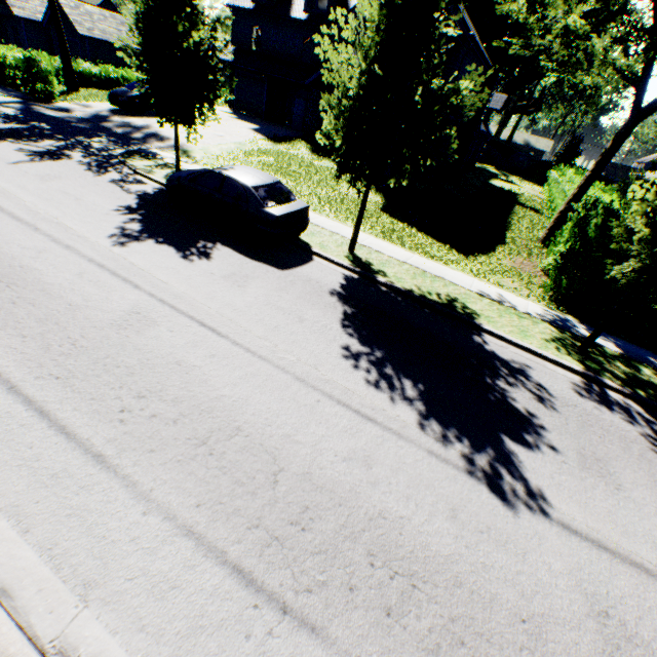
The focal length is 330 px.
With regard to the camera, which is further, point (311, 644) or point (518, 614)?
point (518, 614)

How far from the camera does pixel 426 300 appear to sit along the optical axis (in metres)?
9.11

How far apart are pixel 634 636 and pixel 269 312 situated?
695 centimetres

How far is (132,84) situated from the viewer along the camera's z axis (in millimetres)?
21031

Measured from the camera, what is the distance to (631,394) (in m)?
7.54

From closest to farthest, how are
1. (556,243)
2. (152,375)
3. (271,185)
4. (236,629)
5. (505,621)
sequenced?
1. (236,629)
2. (505,621)
3. (152,375)
4. (271,185)
5. (556,243)

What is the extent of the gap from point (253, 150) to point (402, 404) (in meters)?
19.1

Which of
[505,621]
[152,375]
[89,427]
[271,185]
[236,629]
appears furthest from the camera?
[271,185]

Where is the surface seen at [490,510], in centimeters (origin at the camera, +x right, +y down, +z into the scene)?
(221, 250, 450)

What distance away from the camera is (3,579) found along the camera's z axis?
2930 mm

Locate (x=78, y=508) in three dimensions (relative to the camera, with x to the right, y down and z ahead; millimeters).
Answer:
(-2647, 1908, 3479)

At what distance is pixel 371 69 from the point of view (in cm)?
721

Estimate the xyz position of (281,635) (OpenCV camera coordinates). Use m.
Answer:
(-0.43, 2.84, 3.03)

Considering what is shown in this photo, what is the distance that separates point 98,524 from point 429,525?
148 inches

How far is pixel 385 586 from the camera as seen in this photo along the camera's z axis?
3516 mm

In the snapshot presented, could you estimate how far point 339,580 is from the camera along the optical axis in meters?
3.47

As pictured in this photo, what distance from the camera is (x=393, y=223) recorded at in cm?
1462

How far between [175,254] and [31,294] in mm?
3046

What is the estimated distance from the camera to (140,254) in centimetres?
790

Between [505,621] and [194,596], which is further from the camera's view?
[505,621]

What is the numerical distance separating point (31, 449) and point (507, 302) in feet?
37.3

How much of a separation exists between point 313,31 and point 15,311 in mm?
28887

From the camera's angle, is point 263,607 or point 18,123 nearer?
point 263,607
